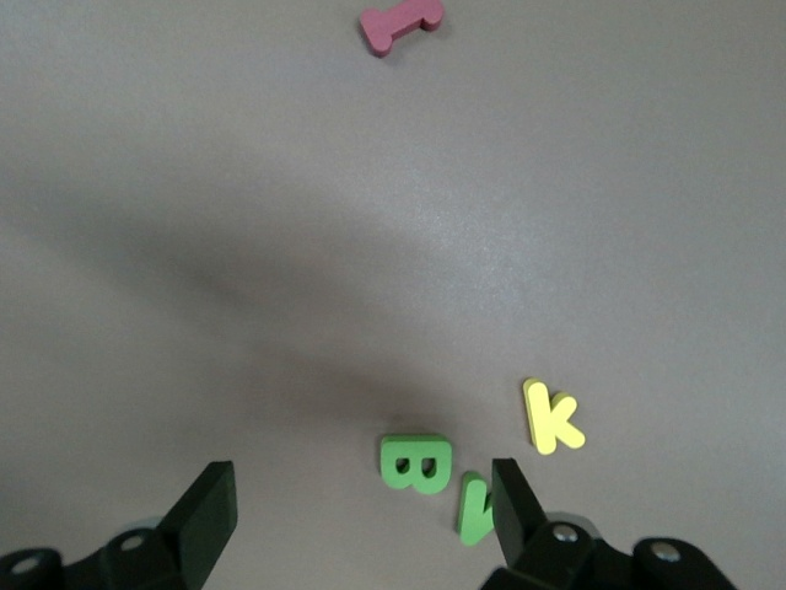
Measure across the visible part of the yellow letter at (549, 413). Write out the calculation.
Real span ~ 2.2 cm
Edge pixels: (527, 418), (576, 409)
Apparent span = sqrt((576 - 527)**2 + (418 - 409)**2) = 50 px
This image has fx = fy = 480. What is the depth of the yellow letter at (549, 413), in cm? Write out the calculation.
Distance from the camera = focal length * real span / apparent span = 480 * 2.2 / 50 = 21.1 cm
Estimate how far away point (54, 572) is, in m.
0.099
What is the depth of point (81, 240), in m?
0.197
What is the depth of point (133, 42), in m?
0.190
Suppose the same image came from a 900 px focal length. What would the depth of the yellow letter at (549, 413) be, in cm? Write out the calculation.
Distance from the camera = focal length * real span / apparent span = 900 * 2.2 / 50 = 39.6 cm
